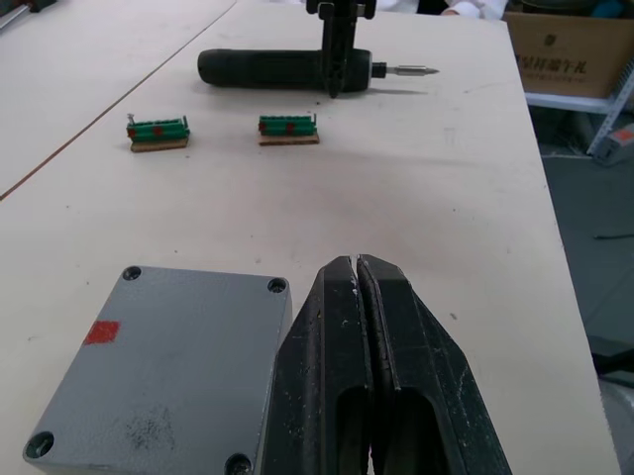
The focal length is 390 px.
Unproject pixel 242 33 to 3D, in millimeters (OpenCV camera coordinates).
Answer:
(-95, -260, 489)

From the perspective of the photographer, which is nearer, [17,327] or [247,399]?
[247,399]

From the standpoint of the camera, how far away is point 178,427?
0.399 feet

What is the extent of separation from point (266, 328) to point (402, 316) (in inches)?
3.46

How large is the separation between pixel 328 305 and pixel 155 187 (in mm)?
248

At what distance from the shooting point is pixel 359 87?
376mm

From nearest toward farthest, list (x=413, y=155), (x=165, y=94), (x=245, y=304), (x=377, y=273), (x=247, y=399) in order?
(x=377, y=273) → (x=247, y=399) → (x=245, y=304) → (x=413, y=155) → (x=165, y=94)

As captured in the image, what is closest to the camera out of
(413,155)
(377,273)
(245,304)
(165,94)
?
(377,273)

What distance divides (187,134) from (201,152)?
2.5 centimetres

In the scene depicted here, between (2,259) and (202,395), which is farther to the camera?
(2,259)

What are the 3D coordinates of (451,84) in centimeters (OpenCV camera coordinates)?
(14.0, -16.0, 40.2)

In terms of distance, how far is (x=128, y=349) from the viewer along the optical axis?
14.1cm

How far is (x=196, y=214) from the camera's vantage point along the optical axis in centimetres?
26.3

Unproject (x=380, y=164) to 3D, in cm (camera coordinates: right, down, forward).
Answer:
(5.0, -5.7, 30.5)

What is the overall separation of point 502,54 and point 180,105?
0.373m

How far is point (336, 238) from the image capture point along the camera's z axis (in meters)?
0.250

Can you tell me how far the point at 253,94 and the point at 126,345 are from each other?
29.5 cm

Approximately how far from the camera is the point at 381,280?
3.01 inches

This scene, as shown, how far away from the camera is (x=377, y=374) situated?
6.3 cm

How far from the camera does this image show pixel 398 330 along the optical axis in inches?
2.59

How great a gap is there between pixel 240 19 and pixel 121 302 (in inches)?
19.42

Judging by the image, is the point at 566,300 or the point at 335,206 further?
the point at 335,206

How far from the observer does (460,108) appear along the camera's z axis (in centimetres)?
36.8
